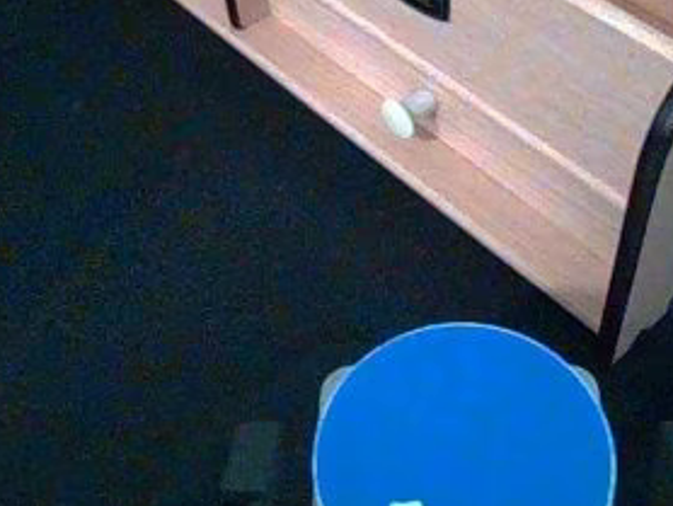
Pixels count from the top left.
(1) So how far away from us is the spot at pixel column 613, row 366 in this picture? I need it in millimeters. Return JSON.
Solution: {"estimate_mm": 239}
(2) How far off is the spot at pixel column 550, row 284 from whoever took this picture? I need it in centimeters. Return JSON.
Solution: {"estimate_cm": 24.8}
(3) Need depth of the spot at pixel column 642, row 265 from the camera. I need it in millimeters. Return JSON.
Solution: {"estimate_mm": 204}
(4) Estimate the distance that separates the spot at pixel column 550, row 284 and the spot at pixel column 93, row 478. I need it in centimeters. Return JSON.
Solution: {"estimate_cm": 12.2}
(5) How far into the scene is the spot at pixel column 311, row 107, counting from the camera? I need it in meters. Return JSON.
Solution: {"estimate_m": 0.299}
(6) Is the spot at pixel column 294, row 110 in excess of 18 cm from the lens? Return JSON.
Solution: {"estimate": true}
